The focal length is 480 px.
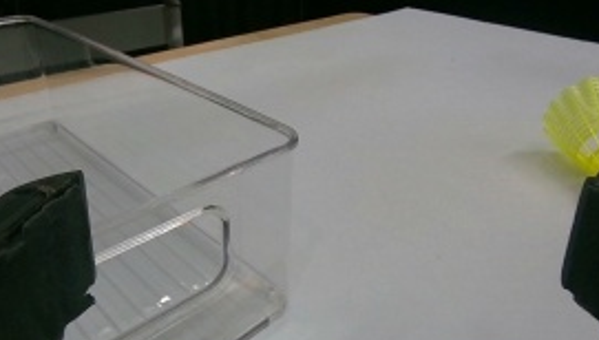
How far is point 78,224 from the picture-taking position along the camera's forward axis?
0.083 metres

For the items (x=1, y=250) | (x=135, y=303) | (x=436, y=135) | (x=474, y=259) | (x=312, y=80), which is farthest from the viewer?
(x=312, y=80)

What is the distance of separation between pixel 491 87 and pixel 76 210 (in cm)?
42.0

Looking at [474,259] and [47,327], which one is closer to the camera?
[47,327]

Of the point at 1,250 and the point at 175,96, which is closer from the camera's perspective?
the point at 1,250

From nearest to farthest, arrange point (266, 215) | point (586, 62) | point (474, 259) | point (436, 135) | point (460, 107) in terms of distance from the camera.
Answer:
point (266, 215) < point (474, 259) < point (436, 135) < point (460, 107) < point (586, 62)

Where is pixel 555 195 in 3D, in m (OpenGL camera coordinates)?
(0.148, -0.015, -0.280)

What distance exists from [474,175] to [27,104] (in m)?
0.318

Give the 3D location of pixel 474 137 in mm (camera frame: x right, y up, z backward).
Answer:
(123, 23, -343)

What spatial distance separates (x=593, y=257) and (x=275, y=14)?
1.885 m

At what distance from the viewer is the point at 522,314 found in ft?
0.652

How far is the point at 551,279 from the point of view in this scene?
218 mm

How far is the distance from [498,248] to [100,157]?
23.4 centimetres

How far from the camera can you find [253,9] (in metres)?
1.813

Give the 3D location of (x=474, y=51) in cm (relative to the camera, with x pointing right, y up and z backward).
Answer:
(19.0, 12.9, -53.0)

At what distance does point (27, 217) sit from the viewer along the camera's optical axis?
7.1cm

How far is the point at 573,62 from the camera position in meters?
0.514

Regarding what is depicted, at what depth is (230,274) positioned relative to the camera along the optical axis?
16.5 centimetres

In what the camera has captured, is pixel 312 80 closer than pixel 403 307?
No

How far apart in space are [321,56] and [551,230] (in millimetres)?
298

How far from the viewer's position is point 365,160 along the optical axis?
1.004ft

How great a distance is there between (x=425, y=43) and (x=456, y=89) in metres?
0.140

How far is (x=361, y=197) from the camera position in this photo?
26.7 cm
